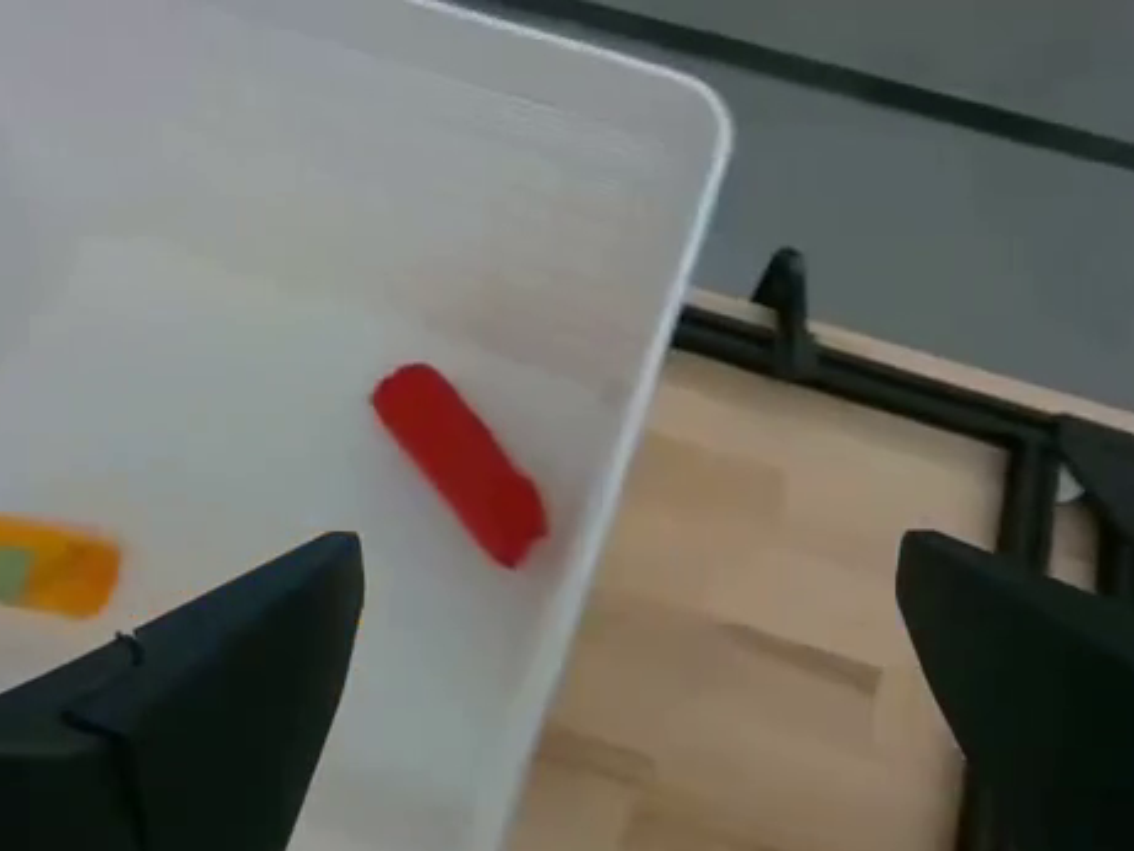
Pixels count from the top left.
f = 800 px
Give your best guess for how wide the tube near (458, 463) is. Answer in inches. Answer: roughly 1.5 inches
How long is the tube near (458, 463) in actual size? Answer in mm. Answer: 117 millimetres, roughly.
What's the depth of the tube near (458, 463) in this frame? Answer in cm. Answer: 39.5 centimetres from the camera.
